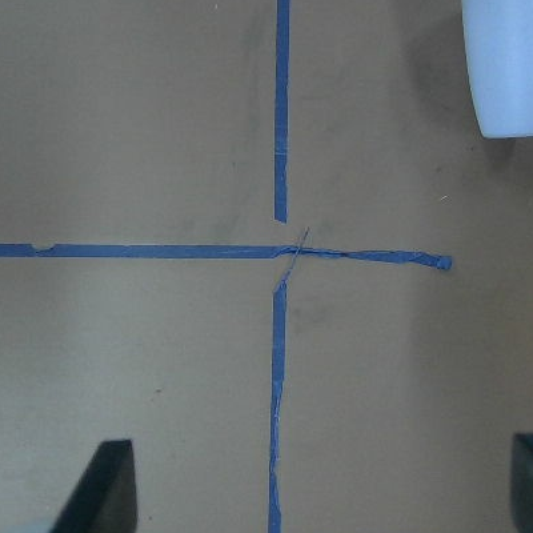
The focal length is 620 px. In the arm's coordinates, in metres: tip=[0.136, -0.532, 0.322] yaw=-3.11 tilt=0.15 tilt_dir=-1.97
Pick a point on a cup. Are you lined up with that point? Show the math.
Cup: at (520, 16)
Going straight down, the gripper lands at: (267, 315)
Offset right in the image ≈ 0.172 m
Offset up in the image ≈ 0.207 m
Image right, in the arm's axes = (cos(yaw), sin(yaw)) = (cos(-3.11), sin(-3.11)) = (-1.000, -0.032)
Image up, in the arm's axes = (-sin(yaw), cos(yaw)) = (0.032, -1.000)
Move = offset right × image right + offset up × image up = 0.172 × (-1.000, -0.032) + 0.207 × (0.032, -1.000) = (-0.165, -0.213) m
New position = tip + move = (0.136, -0.532) + (-0.165, -0.213) = (-0.029, -0.745) m
Distance to move = √((-0.165)² + (-0.213)²) = 0.269 m
Lined up (within 0.02 m)? 0.269 ≥ 0.02, so no
